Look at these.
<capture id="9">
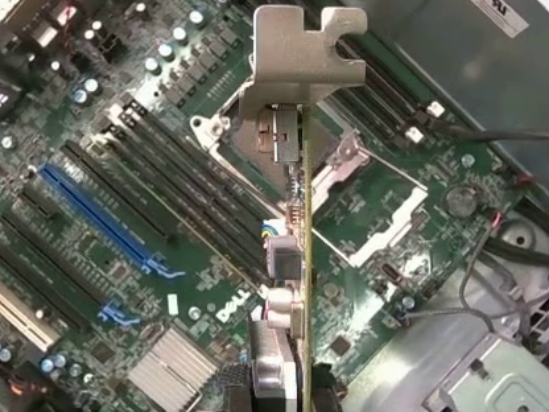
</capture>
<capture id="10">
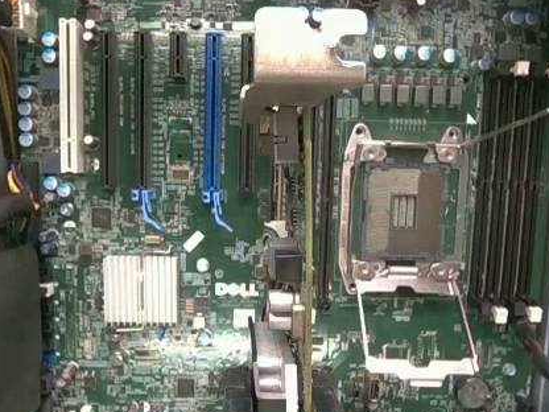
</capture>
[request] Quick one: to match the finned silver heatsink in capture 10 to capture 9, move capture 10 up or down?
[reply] down
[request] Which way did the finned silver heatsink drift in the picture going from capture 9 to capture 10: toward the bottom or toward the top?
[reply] toward the top
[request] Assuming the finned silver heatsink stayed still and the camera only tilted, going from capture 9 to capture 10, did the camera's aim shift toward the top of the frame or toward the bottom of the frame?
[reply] toward the bottom of the frame
